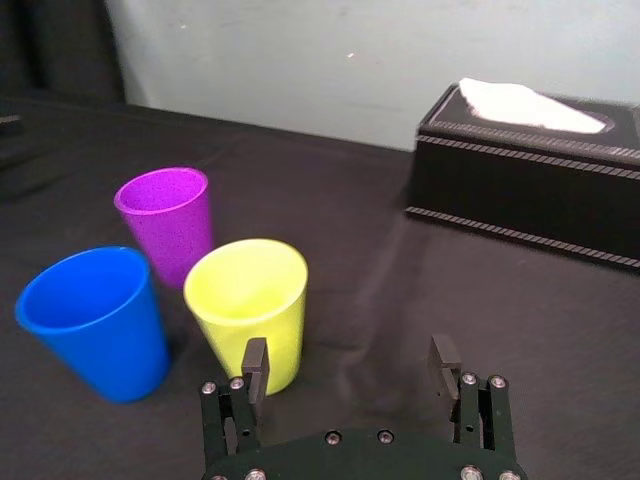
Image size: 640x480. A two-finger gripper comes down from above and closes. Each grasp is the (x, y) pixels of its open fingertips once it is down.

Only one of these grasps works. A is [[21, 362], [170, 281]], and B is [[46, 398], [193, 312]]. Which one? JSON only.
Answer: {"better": "A", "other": "slips"}

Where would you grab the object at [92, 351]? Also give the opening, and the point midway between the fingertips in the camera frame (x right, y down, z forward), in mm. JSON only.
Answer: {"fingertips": [[22, 364], [175, 286]], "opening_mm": 86, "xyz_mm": [-126, 44, 227]}

